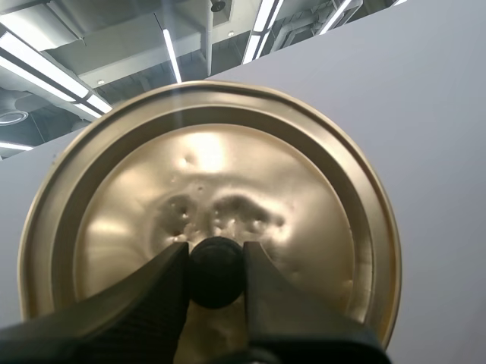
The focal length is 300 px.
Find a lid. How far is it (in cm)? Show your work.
Position in the image: (196, 161)
Opposite edges: (38, 193), (393, 221)
Size in the image = sqrt((393 - 38)^2 + (221 - 193)^2) = 356 px
True size ≈ 16.2 cm
Depth = focal length * true size / size in the image = 300 * 16.2 / 356 = 13.7 cm
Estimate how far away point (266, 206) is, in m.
0.142
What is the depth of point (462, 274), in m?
0.204
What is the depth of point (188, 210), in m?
0.140
